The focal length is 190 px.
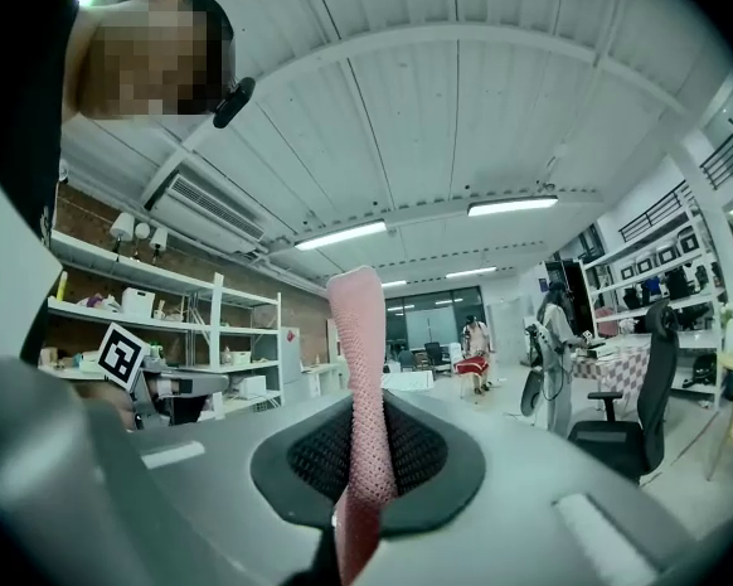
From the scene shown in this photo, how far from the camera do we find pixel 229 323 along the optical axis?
2.43 meters

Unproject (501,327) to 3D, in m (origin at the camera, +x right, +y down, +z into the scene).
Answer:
(3.666, 0.926, 4.441)

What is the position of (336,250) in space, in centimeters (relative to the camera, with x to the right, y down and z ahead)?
(-55.0, -79.2, 345.2)

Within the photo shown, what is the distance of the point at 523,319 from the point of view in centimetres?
427.0

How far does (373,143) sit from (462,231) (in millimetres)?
2251

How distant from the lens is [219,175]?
1427 mm

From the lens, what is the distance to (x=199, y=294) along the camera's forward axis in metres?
1.90

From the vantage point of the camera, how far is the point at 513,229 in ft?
9.45

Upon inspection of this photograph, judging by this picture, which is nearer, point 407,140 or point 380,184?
point 407,140

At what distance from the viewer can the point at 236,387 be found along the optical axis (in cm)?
189.3

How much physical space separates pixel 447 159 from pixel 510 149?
27.48 inches

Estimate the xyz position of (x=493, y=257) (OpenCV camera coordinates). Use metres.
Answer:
(2.827, -0.795, 3.729)

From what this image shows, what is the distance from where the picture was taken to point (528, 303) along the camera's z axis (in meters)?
4.32

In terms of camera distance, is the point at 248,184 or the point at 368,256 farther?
the point at 368,256

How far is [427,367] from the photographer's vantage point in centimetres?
465.1

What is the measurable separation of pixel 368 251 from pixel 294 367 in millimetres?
2435

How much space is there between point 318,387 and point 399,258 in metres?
3.11

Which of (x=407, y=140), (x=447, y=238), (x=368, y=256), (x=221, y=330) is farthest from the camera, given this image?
(x=368, y=256)

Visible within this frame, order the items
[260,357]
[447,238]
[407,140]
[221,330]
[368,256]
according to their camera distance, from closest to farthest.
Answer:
[407,140] → [221,330] → [260,357] → [447,238] → [368,256]

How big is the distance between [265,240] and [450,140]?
283.8 cm

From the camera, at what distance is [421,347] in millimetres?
5190

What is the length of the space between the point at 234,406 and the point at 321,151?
2.73 meters

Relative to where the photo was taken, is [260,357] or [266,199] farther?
[260,357]
